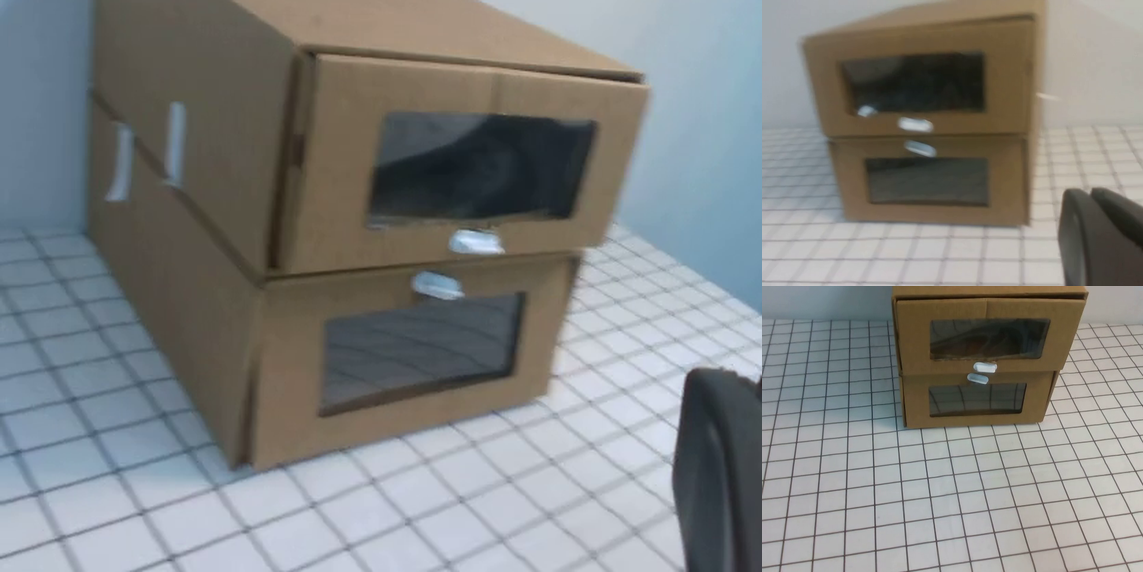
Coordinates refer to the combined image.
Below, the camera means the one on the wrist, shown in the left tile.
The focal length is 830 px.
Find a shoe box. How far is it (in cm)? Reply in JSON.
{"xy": [207, 161], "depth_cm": 52.0}
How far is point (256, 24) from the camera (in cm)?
45.1
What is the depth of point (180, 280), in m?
0.57
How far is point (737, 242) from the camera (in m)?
1.39
